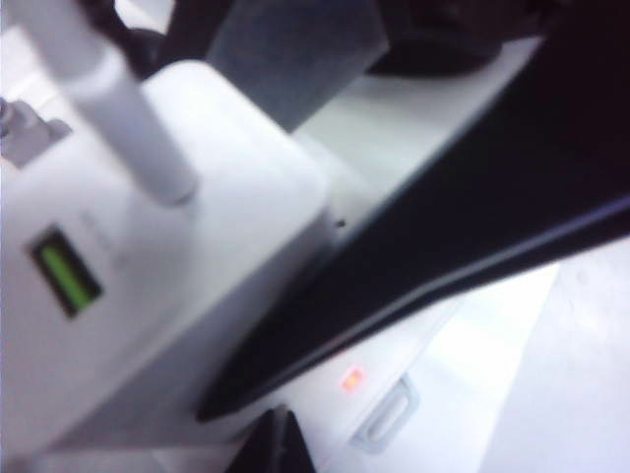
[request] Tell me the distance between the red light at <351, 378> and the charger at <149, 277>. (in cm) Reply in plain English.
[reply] It comes to 8.5 cm.
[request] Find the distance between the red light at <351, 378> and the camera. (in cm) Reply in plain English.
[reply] 12.6 cm.
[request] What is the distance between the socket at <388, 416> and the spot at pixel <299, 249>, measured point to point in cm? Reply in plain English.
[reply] About 9.4 cm, straight-line.
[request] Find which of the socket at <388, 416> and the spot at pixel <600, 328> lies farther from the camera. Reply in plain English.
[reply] The spot at pixel <600, 328> is deeper.
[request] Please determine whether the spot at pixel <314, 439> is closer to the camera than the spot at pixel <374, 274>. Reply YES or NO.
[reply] NO
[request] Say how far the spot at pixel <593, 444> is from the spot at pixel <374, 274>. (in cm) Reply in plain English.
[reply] The distance is about 12.9 cm.
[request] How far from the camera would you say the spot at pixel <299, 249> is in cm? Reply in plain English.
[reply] Close to 5.9 cm.
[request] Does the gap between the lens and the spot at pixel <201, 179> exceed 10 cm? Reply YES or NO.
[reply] NO
